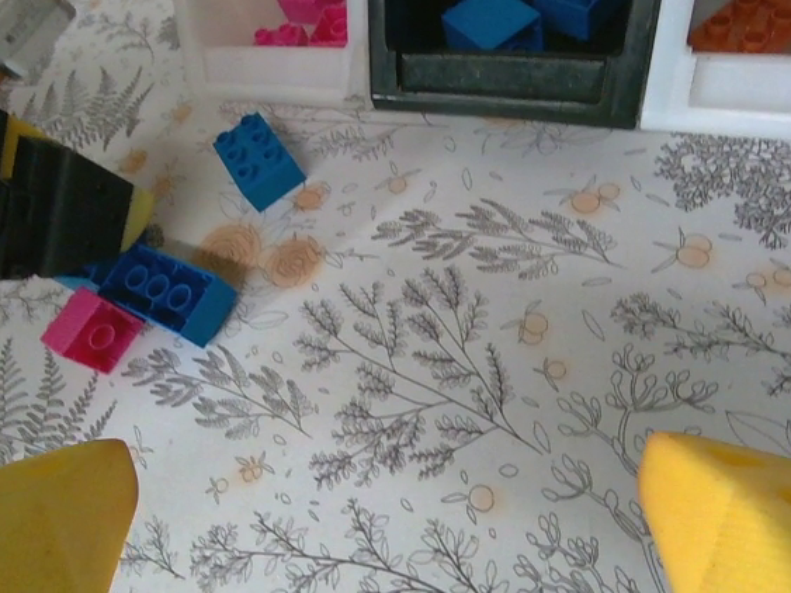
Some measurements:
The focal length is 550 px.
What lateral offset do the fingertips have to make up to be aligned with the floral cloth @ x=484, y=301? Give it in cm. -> 4.3 cm to the right
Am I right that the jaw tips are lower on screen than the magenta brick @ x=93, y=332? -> yes
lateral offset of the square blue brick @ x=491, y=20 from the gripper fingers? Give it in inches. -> 2.1 in to the right
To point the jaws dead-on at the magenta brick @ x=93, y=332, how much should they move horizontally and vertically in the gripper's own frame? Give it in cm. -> 13.7 cm to the left and 7.2 cm down
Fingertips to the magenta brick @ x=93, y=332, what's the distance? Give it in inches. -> 8.5 in
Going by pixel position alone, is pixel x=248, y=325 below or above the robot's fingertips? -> above
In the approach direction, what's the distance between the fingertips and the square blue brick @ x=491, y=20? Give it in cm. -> 21.4 cm
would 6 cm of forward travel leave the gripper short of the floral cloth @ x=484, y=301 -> yes
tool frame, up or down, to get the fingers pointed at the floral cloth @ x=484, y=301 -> down
